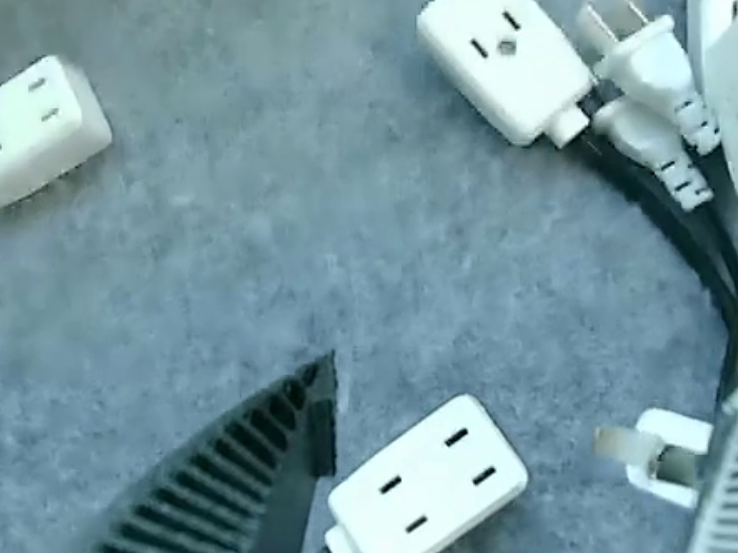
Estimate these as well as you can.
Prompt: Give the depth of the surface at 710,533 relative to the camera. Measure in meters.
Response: 0.085 m.

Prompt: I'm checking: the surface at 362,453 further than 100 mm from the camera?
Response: Yep.

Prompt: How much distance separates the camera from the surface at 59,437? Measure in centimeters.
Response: 23.4 cm.

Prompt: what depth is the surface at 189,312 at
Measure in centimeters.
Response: 23.4 cm.

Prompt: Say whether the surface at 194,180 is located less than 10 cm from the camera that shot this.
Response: Nope.

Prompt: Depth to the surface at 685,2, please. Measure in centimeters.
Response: 22.8 cm.

